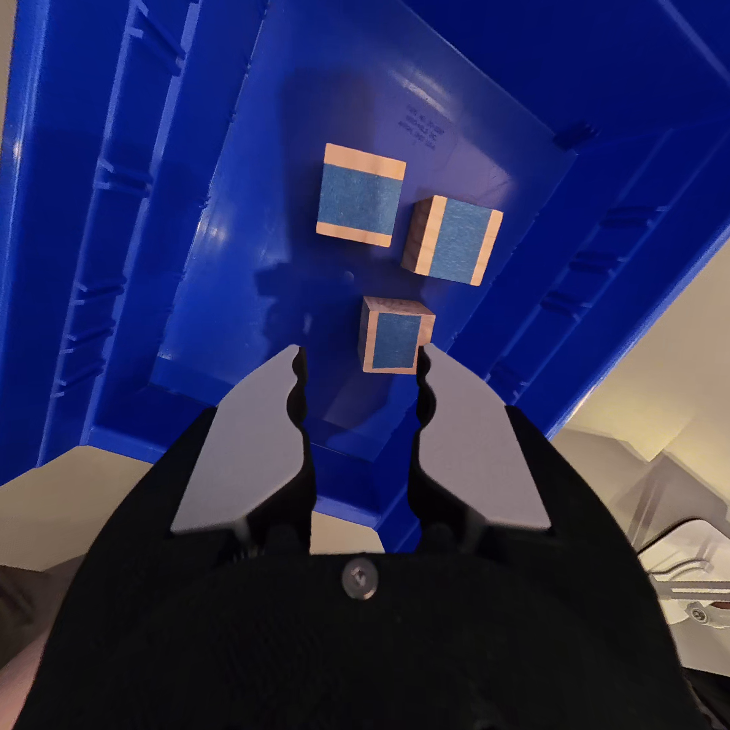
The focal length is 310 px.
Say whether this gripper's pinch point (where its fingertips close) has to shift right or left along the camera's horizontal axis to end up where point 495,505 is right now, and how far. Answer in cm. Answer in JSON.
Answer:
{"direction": "right", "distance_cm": 2.9}

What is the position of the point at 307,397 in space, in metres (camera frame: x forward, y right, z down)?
(0.234, -0.044, 0.025)

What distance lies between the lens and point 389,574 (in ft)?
0.17

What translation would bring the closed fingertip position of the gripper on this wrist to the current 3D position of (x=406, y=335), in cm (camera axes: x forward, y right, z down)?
(3.4, 2.6, -1.1)

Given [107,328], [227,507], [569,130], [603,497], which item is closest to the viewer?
[227,507]

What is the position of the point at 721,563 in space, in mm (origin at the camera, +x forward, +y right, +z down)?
(447, 520, 289)

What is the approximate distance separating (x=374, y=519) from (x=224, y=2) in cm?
28.3

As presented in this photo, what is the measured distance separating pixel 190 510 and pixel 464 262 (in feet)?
0.53

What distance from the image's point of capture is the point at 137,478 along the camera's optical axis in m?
0.25

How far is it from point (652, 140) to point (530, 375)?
0.408 ft

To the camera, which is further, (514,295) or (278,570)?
(514,295)

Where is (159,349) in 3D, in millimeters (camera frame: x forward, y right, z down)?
(207, -139, -11)

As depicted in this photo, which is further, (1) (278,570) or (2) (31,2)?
(2) (31,2)

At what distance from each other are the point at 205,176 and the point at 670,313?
0.34 m

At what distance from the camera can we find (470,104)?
0.17 meters

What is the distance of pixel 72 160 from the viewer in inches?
3.76

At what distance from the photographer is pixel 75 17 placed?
79mm

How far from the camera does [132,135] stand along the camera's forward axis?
11.1 cm

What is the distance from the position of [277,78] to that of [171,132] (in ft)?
0.23

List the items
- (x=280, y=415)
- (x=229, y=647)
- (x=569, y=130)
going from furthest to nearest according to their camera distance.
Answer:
(x=569, y=130)
(x=280, y=415)
(x=229, y=647)

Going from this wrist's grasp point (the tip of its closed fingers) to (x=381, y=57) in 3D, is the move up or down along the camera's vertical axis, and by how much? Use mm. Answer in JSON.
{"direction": "up", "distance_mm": 152}

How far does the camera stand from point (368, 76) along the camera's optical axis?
0.16m

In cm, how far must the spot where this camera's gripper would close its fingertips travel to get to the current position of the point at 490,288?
12.0

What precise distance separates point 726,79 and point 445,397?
160mm

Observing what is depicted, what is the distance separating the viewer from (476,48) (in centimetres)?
15.4

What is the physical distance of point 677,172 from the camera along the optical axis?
0.13 metres
